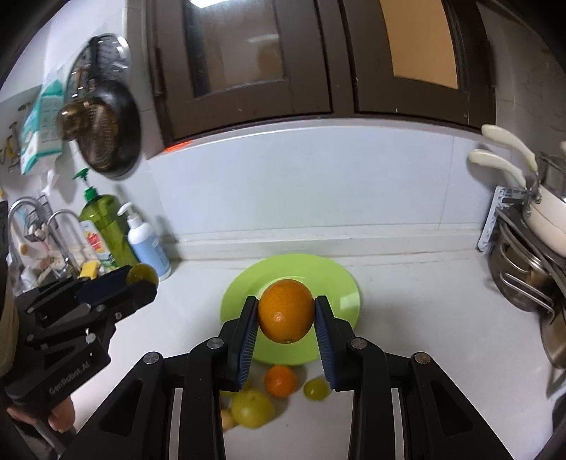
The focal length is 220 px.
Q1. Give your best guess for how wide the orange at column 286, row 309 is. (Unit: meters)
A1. 0.029 m.

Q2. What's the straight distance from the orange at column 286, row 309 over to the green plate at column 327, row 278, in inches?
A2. 10.9 in.

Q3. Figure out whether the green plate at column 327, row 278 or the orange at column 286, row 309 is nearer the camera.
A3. The orange.

